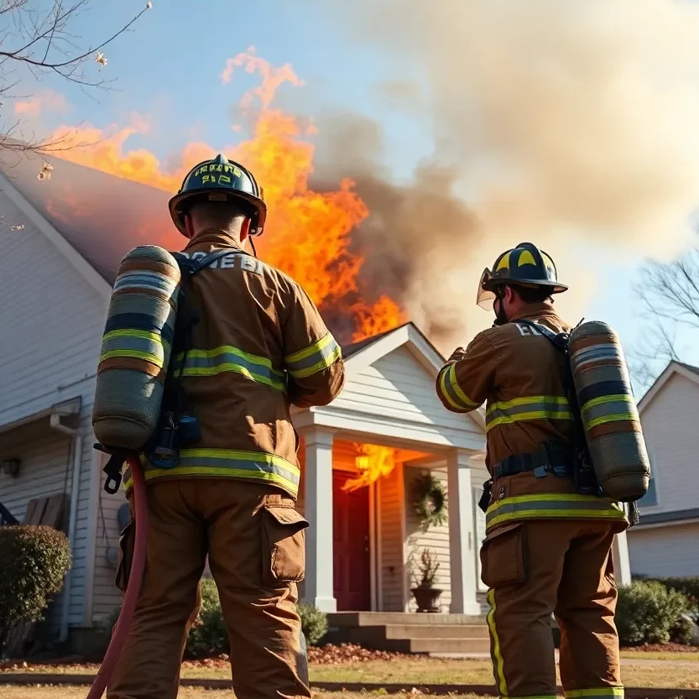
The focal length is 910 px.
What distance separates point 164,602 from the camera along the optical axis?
108 inches

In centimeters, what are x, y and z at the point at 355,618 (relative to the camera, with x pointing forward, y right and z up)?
(1154, 7, -342)

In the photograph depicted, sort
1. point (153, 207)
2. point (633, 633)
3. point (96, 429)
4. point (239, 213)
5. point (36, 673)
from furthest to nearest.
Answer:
point (153, 207) → point (633, 633) → point (36, 673) → point (239, 213) → point (96, 429)

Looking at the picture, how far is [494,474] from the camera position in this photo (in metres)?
3.91

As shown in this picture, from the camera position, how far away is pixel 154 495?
2.90 m

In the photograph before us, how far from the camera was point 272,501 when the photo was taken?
2908 mm

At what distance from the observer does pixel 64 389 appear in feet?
46.0

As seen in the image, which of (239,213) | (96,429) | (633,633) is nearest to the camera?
(96,429)

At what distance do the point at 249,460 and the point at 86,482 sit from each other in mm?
10560

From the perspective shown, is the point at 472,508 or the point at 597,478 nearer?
the point at 597,478

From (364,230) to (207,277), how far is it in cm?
1768

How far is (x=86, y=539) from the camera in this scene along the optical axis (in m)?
12.4

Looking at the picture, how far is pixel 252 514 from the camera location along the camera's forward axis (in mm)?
2840

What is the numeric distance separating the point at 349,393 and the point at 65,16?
7713 mm

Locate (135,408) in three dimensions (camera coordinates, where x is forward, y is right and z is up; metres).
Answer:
(2.76, -0.65, -0.18)

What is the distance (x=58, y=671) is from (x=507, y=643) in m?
6.77

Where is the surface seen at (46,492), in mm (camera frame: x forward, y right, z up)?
(13819, -4623, -2176)

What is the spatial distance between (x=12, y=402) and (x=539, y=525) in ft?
43.9

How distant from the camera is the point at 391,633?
37.1 ft

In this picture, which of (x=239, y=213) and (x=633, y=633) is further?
(x=633, y=633)

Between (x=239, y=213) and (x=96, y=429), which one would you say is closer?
(x=96, y=429)

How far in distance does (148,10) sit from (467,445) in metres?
9.55

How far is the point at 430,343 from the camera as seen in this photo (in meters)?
14.3
